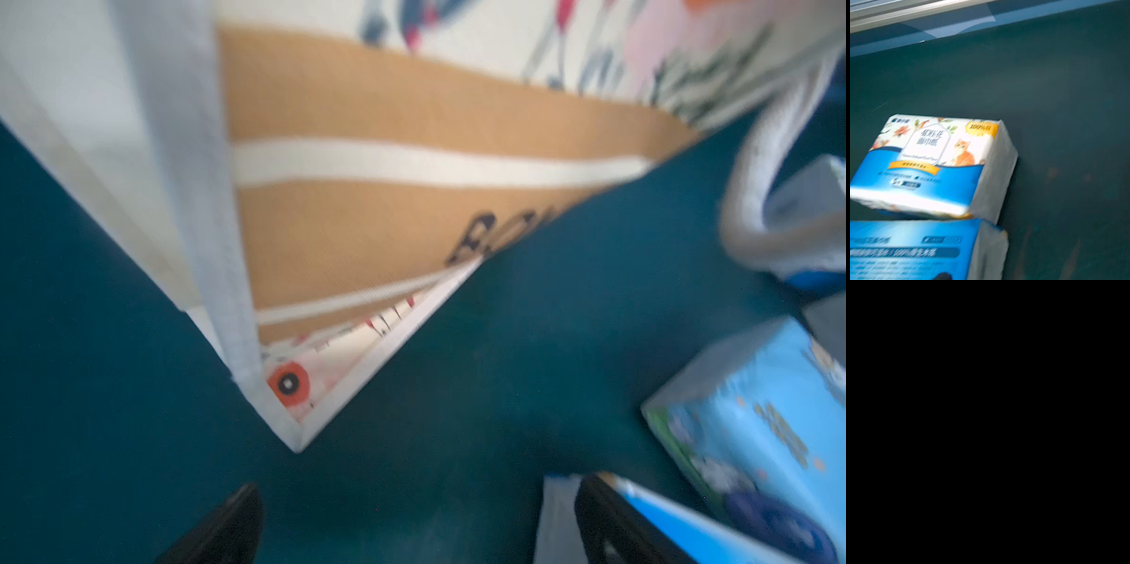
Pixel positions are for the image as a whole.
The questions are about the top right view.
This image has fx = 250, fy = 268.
Let me know how far beyond the surface at <932, 128> the surface at <1012, 31> sits along the viewing direction. Reply in plain English.
The surface at <1012, 31> is farther from the camera than the surface at <932, 128> by 15.9 centimetres.

Tell me the distance from the viewpoint to the surface at <945, 61>. Reply in plain English.
Measured from the camera, the surface at <945, 61> is 47.7 centimetres away.

Okay, the surface at <1054, 111> versus the surface at <916, 67>: which one's closer to the camera? Reply in plain English.
Of the surface at <1054, 111> and the surface at <916, 67>, the one in front from the camera's view is the surface at <1054, 111>.

Depth reading at the surface at <1046, 179>? Reply in plain English.
The range from the camera to the surface at <1046, 179> is 28.3 centimetres.

Give an estimate of the distance between the surface at <1046, 179> and the surface at <945, 61>. Reply in plain English.
The surface at <945, 61> lies at a distance from the surface at <1046, 179> of about 28.7 centimetres.

Range to the surface at <1057, 131>? Reply in plain English.
The range from the camera to the surface at <1057, 131> is 31.2 centimetres.

